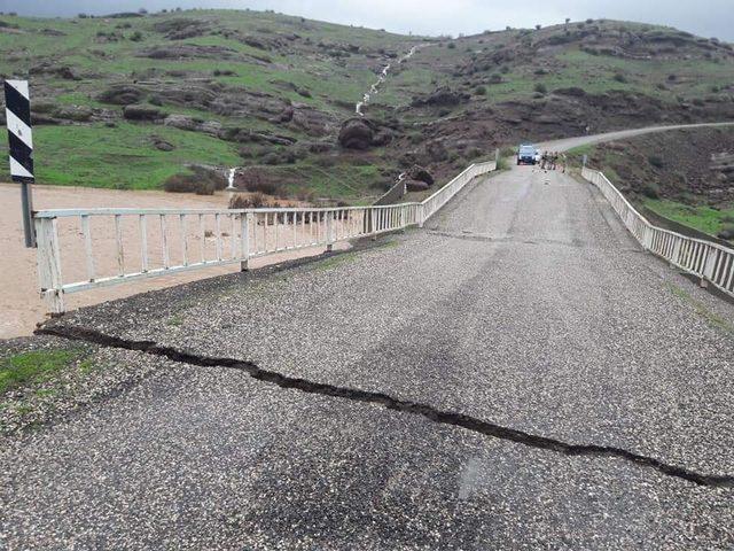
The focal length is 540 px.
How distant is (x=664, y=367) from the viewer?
5277 mm

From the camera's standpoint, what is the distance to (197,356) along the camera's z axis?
4695mm

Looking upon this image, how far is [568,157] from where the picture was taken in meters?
43.9

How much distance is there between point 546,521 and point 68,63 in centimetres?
6877

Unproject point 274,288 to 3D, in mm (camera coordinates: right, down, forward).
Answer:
(-1305, 186, 7582)

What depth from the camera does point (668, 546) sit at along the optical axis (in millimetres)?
2680

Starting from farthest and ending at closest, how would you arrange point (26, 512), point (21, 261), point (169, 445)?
point (21, 261)
point (169, 445)
point (26, 512)

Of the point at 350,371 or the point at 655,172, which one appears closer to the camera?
the point at 350,371

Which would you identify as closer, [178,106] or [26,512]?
[26,512]

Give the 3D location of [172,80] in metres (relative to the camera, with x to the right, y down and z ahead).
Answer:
(-19.95, -19.95, 55.06)

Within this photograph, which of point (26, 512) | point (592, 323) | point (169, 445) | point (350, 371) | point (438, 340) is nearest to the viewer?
point (26, 512)

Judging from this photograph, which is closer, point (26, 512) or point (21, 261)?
point (26, 512)

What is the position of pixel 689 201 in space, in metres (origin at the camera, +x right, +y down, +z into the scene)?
(26.58, -6.09, 44.16)

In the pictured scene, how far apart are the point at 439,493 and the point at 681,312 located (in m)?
6.52

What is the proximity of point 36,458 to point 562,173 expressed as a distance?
38235mm

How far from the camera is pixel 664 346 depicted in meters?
6.05

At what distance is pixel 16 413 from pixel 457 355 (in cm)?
355

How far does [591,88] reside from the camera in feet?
217

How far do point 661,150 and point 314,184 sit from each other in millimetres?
35915

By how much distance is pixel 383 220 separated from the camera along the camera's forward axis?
1642 centimetres

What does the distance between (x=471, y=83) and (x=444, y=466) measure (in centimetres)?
7705

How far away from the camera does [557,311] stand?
23.6 ft

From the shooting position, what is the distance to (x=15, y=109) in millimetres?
5312
